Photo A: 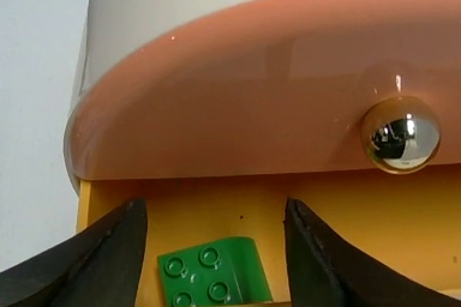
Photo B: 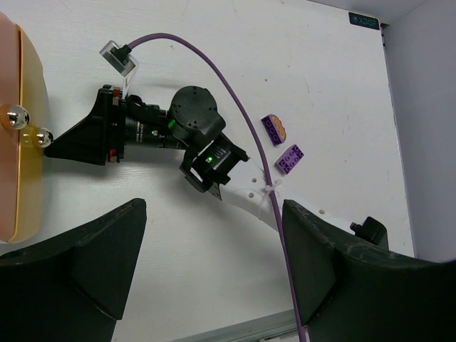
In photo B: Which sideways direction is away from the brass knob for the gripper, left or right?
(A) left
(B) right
(B)
